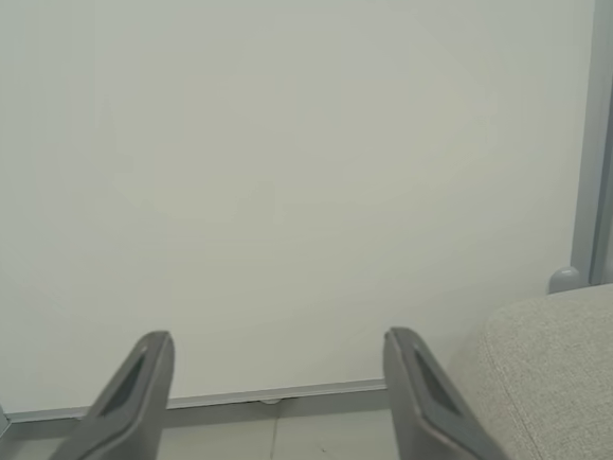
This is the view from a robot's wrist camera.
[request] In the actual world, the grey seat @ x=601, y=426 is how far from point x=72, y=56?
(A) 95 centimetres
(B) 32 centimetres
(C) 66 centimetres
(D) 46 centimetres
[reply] C
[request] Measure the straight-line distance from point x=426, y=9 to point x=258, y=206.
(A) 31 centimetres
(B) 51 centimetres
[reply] A
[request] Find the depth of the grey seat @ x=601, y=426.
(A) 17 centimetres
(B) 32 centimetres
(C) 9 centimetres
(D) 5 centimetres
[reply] B
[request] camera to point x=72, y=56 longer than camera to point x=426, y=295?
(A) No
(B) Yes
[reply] A
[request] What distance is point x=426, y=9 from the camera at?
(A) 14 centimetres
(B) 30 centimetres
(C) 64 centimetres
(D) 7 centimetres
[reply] C
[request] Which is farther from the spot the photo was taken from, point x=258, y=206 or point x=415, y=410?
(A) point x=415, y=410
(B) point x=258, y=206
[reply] B
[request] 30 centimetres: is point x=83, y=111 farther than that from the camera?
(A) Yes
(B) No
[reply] A
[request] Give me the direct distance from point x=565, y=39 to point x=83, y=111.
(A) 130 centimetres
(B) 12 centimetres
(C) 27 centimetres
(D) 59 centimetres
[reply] D
